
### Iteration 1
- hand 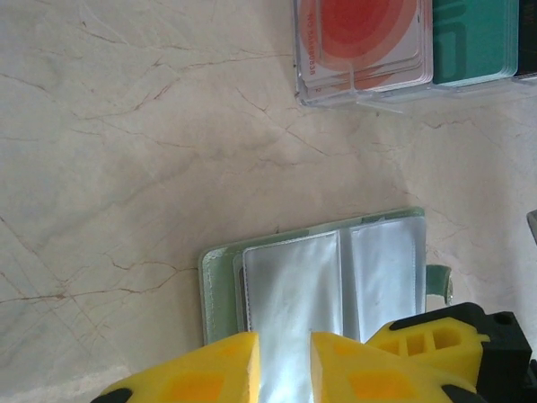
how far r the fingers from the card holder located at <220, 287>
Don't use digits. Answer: Six centimetres.

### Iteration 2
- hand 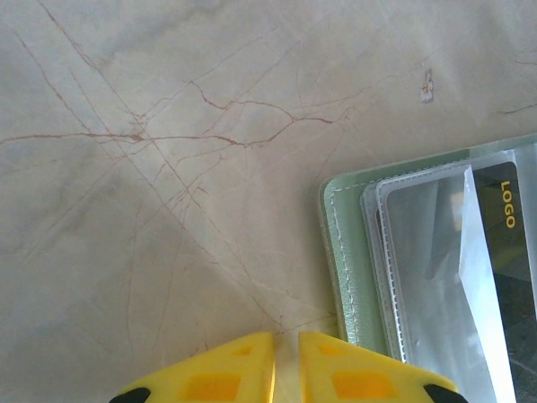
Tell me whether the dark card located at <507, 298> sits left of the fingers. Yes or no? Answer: No.
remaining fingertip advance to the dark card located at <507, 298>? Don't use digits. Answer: Two centimetres.

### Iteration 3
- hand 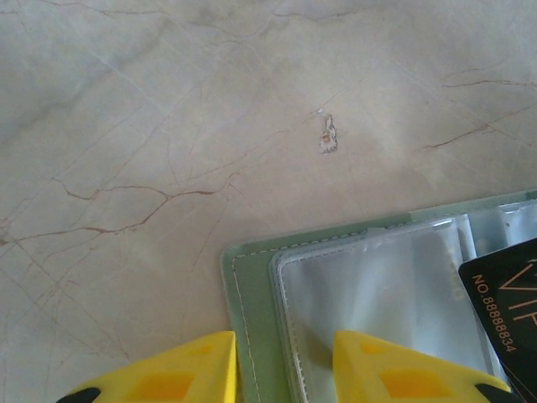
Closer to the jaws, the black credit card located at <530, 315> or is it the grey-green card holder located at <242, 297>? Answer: The grey-green card holder.

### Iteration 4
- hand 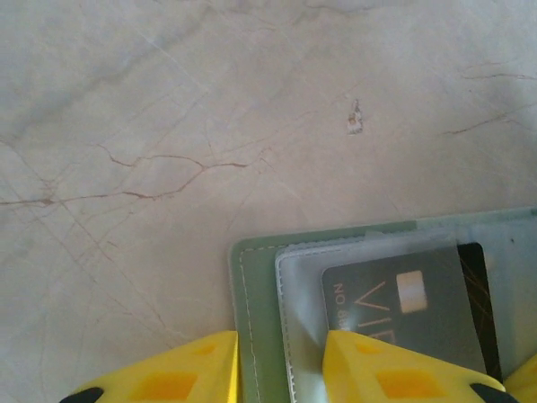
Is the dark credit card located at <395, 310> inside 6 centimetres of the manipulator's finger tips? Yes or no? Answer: Yes.
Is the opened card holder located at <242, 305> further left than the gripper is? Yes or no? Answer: Yes.

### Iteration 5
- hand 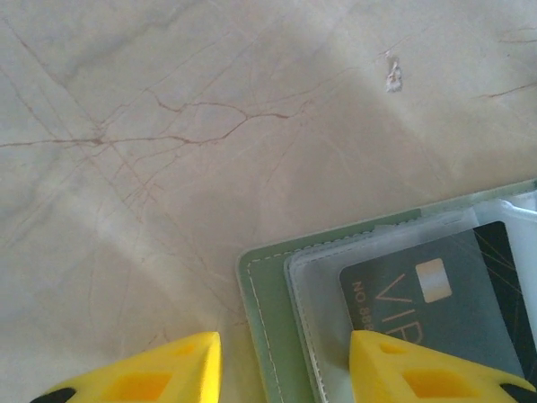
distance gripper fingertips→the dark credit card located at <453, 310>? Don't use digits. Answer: Five centimetres.
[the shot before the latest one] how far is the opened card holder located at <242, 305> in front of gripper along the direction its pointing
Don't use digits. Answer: One centimetre.
